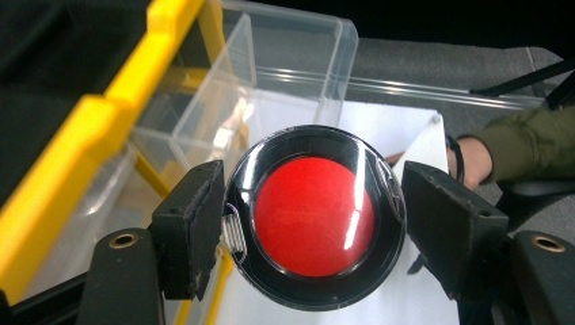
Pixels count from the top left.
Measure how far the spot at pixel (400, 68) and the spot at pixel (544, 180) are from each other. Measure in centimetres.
around 118.9 centimetres

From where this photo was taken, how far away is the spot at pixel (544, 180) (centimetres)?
around 41.0 centimetres

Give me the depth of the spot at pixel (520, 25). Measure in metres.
around 1.255 metres

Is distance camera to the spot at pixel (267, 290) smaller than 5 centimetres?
no

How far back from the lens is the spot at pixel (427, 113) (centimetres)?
around 52.8 centimetres

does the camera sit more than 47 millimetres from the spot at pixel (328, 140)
yes

